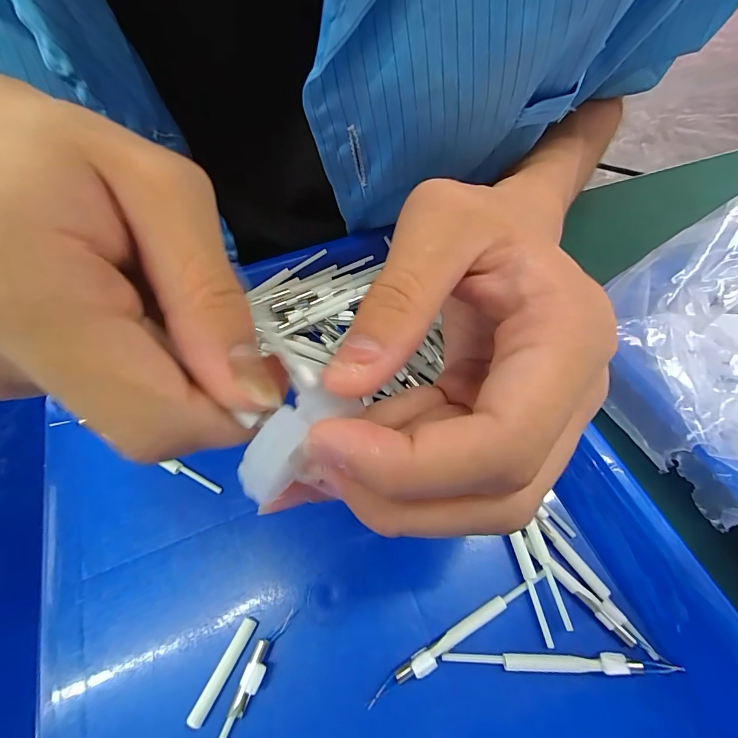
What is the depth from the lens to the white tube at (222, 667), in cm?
13.9
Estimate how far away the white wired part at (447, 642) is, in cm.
14.2
